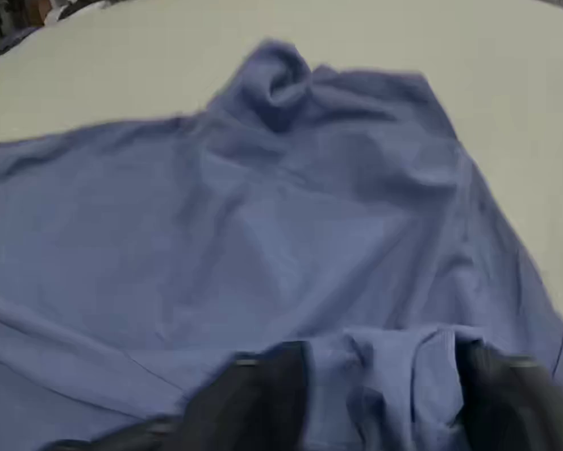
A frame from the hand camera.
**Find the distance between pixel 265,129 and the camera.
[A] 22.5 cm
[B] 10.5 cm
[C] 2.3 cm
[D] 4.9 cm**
A

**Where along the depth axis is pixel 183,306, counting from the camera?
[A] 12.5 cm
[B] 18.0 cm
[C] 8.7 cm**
B

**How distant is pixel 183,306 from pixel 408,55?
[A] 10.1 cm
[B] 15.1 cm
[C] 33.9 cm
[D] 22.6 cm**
C

